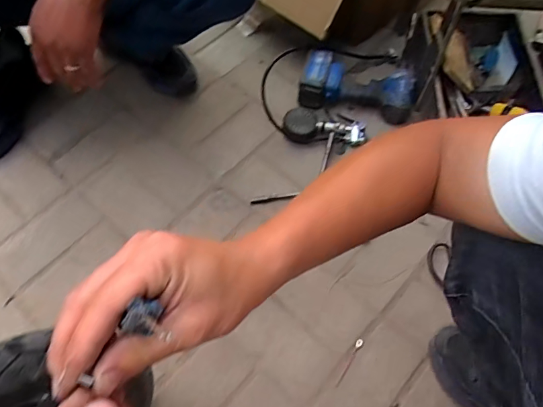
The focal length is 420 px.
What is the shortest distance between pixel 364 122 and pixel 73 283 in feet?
2.06

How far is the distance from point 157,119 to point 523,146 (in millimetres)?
755

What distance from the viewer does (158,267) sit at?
226mm

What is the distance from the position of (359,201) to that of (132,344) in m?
0.20

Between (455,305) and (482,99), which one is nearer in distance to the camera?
(455,305)

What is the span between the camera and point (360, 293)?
0.73 metres

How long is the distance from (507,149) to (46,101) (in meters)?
0.91

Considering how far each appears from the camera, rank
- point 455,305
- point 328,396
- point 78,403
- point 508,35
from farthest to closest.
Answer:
point 508,35 > point 328,396 > point 455,305 > point 78,403

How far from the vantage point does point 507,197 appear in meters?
0.29

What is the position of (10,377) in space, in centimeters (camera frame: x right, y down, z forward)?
(-24.7, 16.5, 41.3)

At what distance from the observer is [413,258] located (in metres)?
0.73

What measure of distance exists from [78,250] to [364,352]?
1.792 ft

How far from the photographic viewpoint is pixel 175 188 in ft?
2.71

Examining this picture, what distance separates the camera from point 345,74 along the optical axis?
900 mm

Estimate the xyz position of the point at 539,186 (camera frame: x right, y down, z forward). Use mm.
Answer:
(182, -12, 277)

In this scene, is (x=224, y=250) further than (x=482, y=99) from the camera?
No

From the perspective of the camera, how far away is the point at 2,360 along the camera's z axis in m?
0.42

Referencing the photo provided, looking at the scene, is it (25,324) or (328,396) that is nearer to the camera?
(328,396)

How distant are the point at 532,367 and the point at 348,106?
2.050ft

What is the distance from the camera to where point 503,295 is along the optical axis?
356 millimetres

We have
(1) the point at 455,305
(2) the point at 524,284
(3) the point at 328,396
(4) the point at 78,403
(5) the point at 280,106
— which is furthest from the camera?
(5) the point at 280,106

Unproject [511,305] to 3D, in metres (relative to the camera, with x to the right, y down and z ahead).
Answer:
(0.207, 0.088, 0.354)

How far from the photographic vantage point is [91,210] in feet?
2.69
